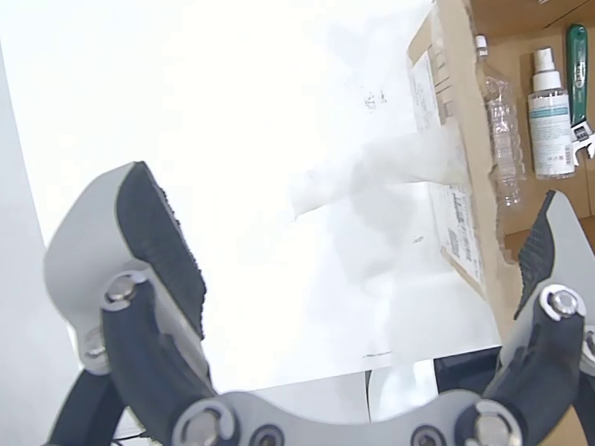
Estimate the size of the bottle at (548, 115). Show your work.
Physical size ≈ 13.0 cm
Edge pixels: (542, 49), (555, 178)
Size in pixels = √((555 - 542)² + (178 - 49)²) = 130 px
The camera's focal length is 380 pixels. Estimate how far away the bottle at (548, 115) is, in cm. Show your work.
Depth = focal length × physical size / size in pixels = 380 × 13.0 / 130 = 38.0 cm
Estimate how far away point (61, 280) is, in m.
0.084
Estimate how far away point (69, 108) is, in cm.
41.9
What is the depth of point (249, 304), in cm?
44.2
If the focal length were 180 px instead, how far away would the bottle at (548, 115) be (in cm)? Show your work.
Depth = focal length × physical size / size in pixels = 180 × 13.0 / 130 = 18.0 cm
